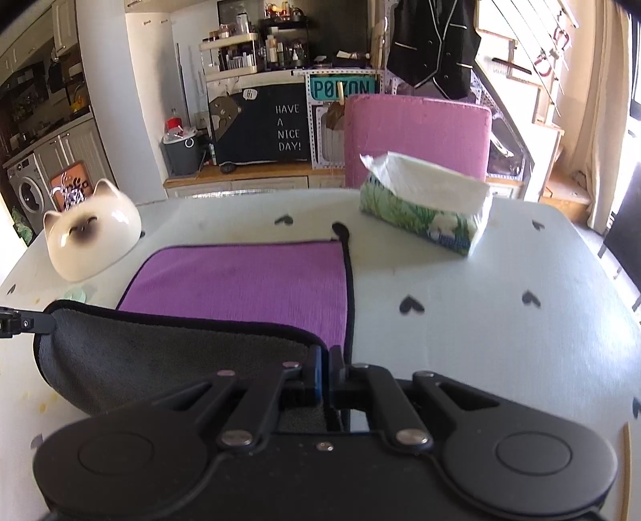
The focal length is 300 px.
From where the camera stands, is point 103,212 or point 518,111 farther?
point 518,111

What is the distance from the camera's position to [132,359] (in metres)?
0.174

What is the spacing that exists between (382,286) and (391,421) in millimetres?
270

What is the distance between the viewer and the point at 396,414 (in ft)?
0.211

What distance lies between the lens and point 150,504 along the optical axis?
0.107ft

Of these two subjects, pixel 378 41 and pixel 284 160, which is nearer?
pixel 378 41

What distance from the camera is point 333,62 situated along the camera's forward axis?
56.63 inches

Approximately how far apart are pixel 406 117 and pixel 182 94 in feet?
5.042

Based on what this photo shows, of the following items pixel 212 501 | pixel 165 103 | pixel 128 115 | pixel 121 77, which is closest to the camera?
pixel 212 501

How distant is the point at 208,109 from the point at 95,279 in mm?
1541

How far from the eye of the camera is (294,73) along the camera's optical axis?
1301 millimetres

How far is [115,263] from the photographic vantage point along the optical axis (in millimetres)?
378

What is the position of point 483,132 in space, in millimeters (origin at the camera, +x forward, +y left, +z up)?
(1230, -796, 736)

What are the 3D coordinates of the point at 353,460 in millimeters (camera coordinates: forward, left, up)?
(50, -5, -36)

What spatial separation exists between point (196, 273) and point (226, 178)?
5.092ft

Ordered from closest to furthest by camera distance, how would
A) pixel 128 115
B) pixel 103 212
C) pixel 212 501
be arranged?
1. pixel 212 501
2. pixel 103 212
3. pixel 128 115

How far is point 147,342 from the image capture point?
0.179 m

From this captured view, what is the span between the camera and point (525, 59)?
40.28 inches

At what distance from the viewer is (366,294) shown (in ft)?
1.045

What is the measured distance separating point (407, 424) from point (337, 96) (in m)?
1.606

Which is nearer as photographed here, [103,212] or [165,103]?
[103,212]

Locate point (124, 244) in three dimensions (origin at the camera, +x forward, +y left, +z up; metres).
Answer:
(0.382, 0.312, 0.051)

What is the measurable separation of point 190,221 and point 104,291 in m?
0.179
